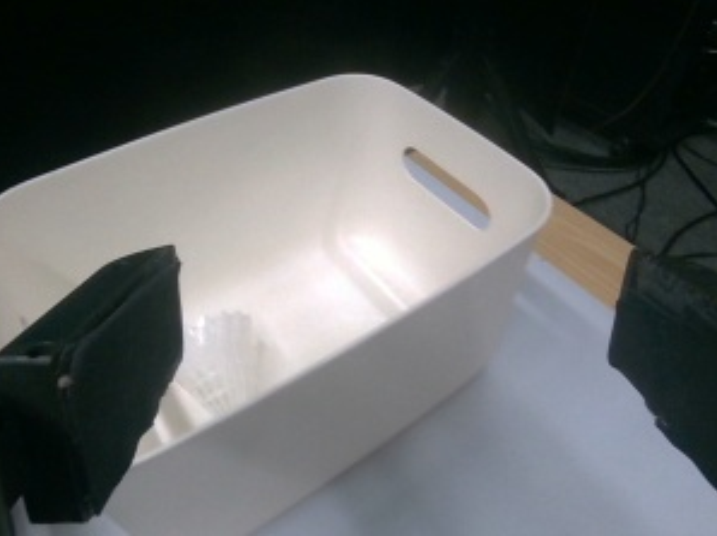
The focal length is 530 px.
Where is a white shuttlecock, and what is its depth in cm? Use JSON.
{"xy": [222, 361], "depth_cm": 35.1}
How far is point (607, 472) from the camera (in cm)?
30.9
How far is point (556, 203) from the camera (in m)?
0.512
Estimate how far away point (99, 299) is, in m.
0.071
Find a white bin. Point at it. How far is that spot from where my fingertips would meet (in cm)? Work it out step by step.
Where the fingertips would meet: pixel (384, 277), depth ≈ 11.2 cm
White bin: pixel (371, 275), depth ≈ 41.8 cm
Ahead = object depth - fingertip depth = 41.8 - 11.2 = 30.6 cm
Right of the fingertips ≈ 1.4 cm
Down from the fingertips ≈ 1.6 cm
Total distance = √(ahead² + right² + down²) = √(30.6² + 1.4² + 1.6²) = 30.7 cm
